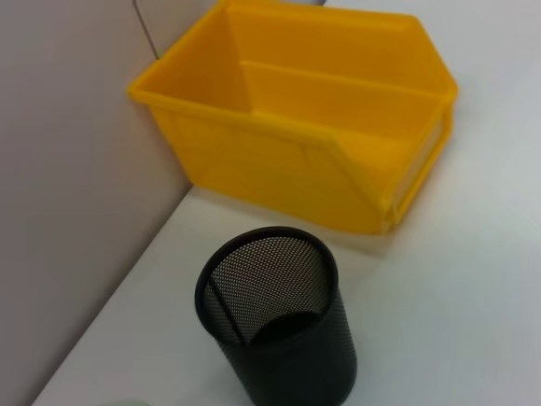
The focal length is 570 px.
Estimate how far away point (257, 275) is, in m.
0.38
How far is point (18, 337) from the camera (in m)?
0.41
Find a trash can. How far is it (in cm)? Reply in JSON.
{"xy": [269, 302], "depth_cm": 40.2}
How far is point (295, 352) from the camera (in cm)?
30.3
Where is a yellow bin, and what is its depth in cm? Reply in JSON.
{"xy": [308, 112], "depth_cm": 54.7}
